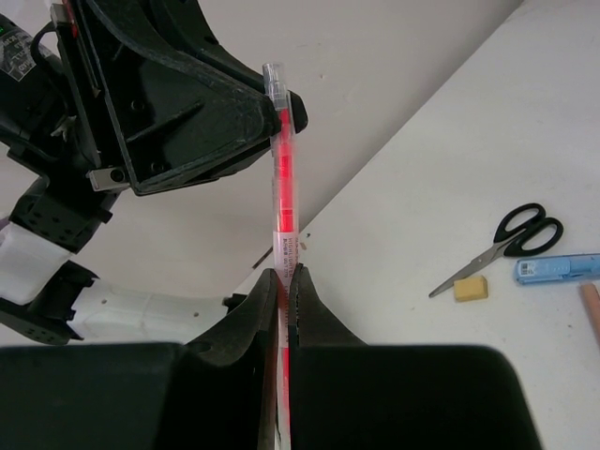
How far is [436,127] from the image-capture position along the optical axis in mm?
613

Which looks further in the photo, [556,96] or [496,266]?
[556,96]

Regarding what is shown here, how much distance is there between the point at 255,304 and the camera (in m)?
0.103

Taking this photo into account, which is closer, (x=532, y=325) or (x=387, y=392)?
(x=387, y=392)

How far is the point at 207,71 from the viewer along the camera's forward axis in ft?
0.467

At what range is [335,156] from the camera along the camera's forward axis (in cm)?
72.3

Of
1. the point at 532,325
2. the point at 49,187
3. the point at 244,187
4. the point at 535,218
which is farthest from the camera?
the point at 244,187

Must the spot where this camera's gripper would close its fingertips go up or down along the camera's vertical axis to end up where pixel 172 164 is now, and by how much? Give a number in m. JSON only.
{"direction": "up", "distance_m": 0.049}

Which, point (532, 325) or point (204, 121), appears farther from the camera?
point (532, 325)

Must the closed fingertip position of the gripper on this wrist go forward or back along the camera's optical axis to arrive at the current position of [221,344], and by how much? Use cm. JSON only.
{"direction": "back", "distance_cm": 7.4}

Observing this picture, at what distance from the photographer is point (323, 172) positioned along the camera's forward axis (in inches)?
28.89

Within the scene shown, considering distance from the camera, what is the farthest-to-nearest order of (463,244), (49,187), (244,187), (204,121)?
(244,187) > (463,244) > (49,187) > (204,121)

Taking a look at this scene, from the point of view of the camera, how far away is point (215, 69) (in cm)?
14.6

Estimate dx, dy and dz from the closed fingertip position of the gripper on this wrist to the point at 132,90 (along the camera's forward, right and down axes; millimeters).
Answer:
(21, -73, -83)

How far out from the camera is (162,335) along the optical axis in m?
0.440

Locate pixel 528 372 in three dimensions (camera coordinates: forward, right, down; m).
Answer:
(0.323, 0.200, 0.128)

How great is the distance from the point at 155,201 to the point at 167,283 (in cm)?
18.3

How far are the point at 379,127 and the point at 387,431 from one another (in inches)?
28.95

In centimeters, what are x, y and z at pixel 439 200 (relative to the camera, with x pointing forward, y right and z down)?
(51.8, 19.2, -3.8)

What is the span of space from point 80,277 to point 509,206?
52.6 cm

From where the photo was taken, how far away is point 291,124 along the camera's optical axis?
13.6cm

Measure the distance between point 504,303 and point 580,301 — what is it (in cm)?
6.4

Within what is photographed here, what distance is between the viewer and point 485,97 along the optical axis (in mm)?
569

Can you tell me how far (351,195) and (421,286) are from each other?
270mm

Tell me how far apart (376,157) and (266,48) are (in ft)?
0.891

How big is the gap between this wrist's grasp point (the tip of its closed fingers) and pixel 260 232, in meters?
0.614

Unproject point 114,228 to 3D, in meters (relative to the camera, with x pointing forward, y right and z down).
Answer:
(0.677, -0.343, 0.001)
